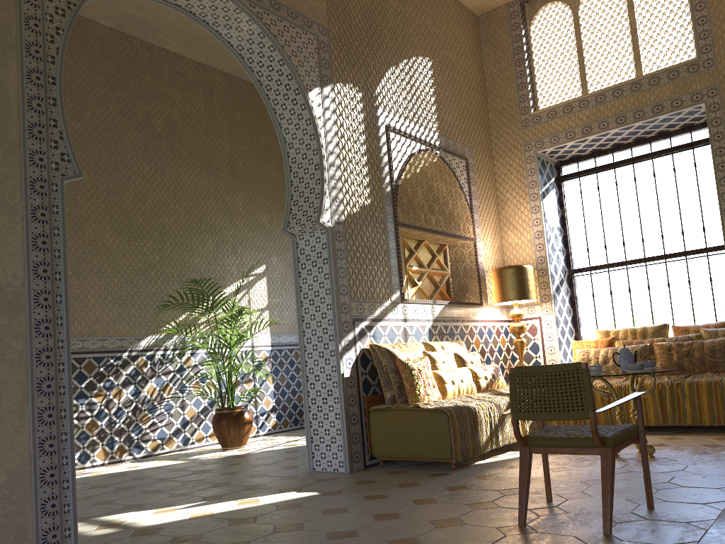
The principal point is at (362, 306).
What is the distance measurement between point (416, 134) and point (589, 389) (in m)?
6.48

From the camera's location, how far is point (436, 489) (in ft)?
20.9

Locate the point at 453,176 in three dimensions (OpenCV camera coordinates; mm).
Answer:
(1565, -2241, 10784)

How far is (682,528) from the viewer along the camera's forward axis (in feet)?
14.4

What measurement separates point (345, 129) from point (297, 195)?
115 cm

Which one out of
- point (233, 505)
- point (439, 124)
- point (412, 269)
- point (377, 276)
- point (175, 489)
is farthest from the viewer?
point (439, 124)

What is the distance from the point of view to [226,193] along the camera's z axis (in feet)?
44.1

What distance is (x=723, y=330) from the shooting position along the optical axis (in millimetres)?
9272

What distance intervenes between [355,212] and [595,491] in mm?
4662

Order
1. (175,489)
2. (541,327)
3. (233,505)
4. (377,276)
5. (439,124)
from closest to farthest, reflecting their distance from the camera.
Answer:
(233,505), (175,489), (377,276), (439,124), (541,327)

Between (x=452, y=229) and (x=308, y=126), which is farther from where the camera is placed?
(x=452, y=229)

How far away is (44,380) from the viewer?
5.06m

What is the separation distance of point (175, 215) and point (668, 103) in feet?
29.7

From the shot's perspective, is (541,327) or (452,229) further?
(541,327)

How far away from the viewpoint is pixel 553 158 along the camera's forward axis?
39.6 feet

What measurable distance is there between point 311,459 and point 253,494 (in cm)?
130

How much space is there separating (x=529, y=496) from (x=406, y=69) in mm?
7047

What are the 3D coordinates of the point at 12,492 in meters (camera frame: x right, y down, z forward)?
(-2.67, 1.41, 4.77)

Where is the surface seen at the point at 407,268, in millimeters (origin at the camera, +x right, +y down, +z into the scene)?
(703, -608, 9800)

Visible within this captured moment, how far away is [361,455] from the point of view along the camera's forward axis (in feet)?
26.2

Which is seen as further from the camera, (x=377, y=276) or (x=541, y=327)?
(x=541, y=327)

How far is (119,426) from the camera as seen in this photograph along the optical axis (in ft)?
35.7

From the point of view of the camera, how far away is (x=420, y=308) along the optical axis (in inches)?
374
